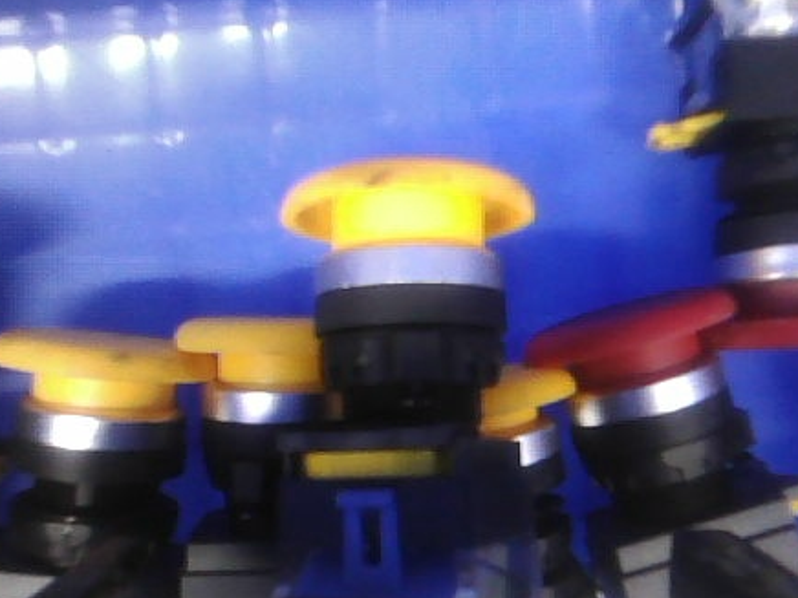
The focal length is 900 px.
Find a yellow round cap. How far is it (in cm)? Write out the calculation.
Location: (372, 202)
Edge pixels: (284, 204), (531, 200)
Span in pixels = sqrt((531 - 284)^2 + (204 - 200)^2) = 247 px
Physical span ≈ 3.8 cm
Distance from the camera = focal length * physical span / span in pixels = 900 * 3.8 / 247 = 13.8 cm
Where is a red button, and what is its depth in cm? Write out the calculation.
Location: (637, 342)
Edge pixels: (552, 367), (733, 314)
Span in pixels = sqrt((733 - 552)^2 + (367 - 314)^2) = 189 px
Physical span ≈ 3.1 cm
Distance from the camera = focal length * physical span / span in pixels = 900 * 3.1 / 189 = 14.8 cm
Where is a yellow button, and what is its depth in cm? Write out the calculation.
Location: (262, 352)
Edge pixels: (248, 387), (250, 319)
Span in pixels = sqrt((250 - 248)^2 + (387 - 319)^2) = 68 px
Physical span ≈ 1.2 cm
Distance from the camera = focal length * physical span / span in pixels = 900 * 1.2 / 68 = 15.9 cm
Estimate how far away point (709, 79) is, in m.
0.159
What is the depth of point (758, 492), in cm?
15.9
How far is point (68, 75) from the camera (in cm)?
17.7
